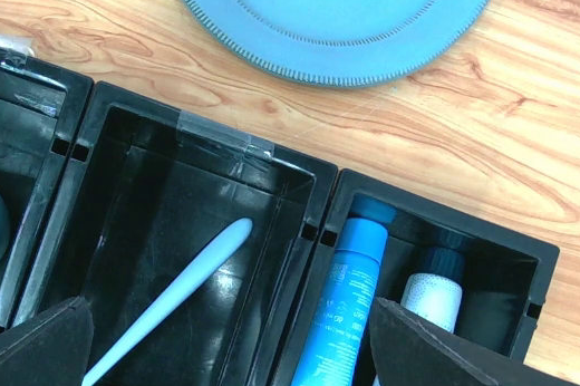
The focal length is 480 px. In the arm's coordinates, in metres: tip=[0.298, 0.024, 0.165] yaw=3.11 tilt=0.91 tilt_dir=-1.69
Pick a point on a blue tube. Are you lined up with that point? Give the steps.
Blue tube: at (332, 346)
Going straight down, the gripper lands at: (198, 290)
Offset right in the picture ≈ 0.073 m
Offset up in the picture ≈ -0.030 m
Picture right, in the arm's axes = (cos(yaw), sin(yaw)) = (cos(3.11), sin(3.11)) = (-1.000, 0.032)
Picture up, in the arm's axes = (-sin(yaw), cos(yaw)) = (-0.032, -1.000)
Move = offset right · picture right + offset up · picture up = 0.073 · (-1.000, 0.032) + (-0.030) · (-0.032, -1.000) = (-0.072, 0.032) m
New position = tip + move = (0.298, 0.024) + (-0.072, 0.032) = (0.226, 0.056) m
Length of the move = √((-0.072)² + 0.032²) = 0.079 m
Lined up (within 0.02 m)? 0.079 ≥ 0.02, so no
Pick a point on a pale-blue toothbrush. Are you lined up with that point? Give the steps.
Pale-blue toothbrush: at (176, 292)
Going straight down, the gripper lands at: (198, 290)
Offset right in the picture ≈ -0.013 m
Offset up in the picture ≈ 0.001 m
Picture right, in the arm's axes = (cos(yaw), sin(yaw)) = (cos(3.11), sin(3.11)) = (-1.000, 0.032)
Picture up, in the arm's axes = (-sin(yaw), cos(yaw)) = (-0.032, -1.000)
Move = offset right · picture right + offset up · picture up = -0.013 · (-1.000, 0.032) + 0.001 · (-0.032, -1.000) = (0.013, -0.001) m
New position = tip + move = (0.298, 0.024) + (0.013, -0.001) = (0.311, 0.023) m
Length of the move = √(0.013² + (-0.001)²) = 0.013 m
Lined up (within 0.02 m)? 0.013 < 0.02, so yes
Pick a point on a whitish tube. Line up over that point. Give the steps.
Whitish tube: at (431, 299)
Going straight down, the gripper lands at: (198, 290)
Offset right in the picture ≈ 0.133 m
Offset up in the picture ≈ -0.005 m
Picture right, in the arm's axes = (cos(yaw), sin(yaw)) = (cos(3.11), sin(3.11)) = (-1.000, 0.032)
Picture up, in the arm's axes = (-sin(yaw), cos(yaw)) = (-0.032, -1.000)
Move = offset right · picture right + offset up · picture up = 0.133 · (-1.000, 0.032) + (-0.005) · (-0.032, -1.000) = (-0.133, 0.009) m
New position = tip + move = (0.298, 0.024) + (-0.133, 0.009) = (0.165, 0.033) m
Length of the move = √((-0.133)² + 0.009²) = 0.133 m
Already lined up (within 0.02 m)? 0.133 ≥ 0.02, so no
